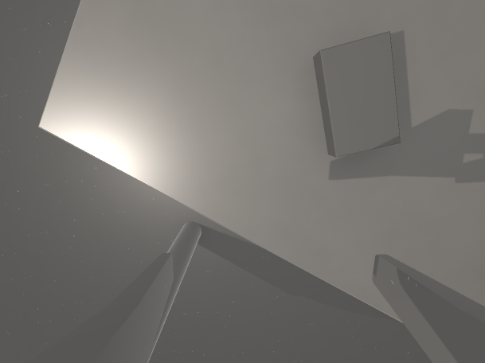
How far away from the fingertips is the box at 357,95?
15.2 centimeters.
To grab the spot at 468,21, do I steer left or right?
Right.
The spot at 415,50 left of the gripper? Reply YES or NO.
NO.
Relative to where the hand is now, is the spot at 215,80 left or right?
Left.
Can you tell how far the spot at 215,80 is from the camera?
22.4 centimeters.
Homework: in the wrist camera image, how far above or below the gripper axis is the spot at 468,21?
Up: 14.6 centimeters.
